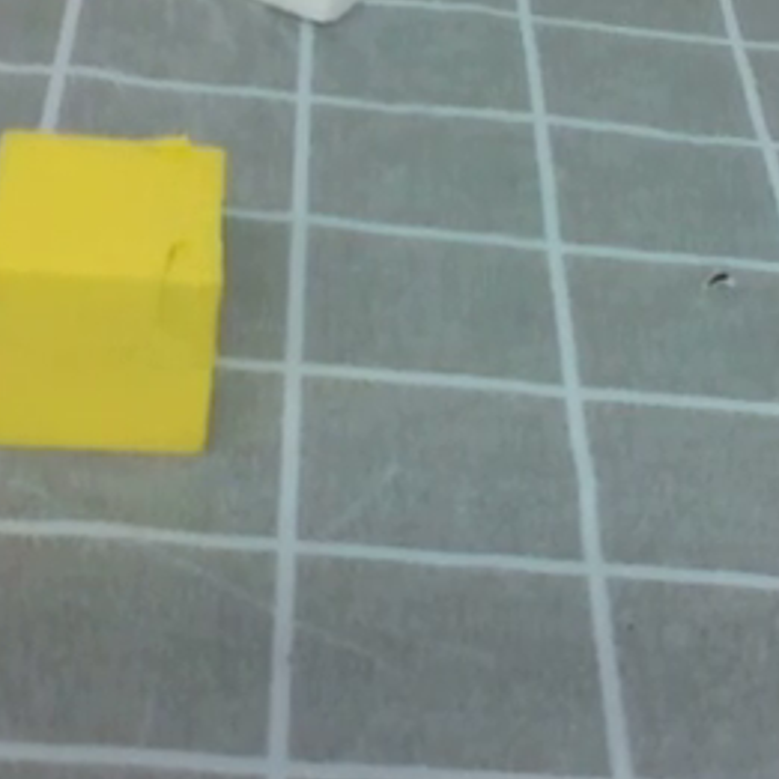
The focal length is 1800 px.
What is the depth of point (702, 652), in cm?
27.1
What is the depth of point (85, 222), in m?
0.267
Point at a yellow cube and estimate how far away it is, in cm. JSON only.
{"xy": [99, 252], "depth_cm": 26.2}
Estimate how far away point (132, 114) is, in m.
0.347
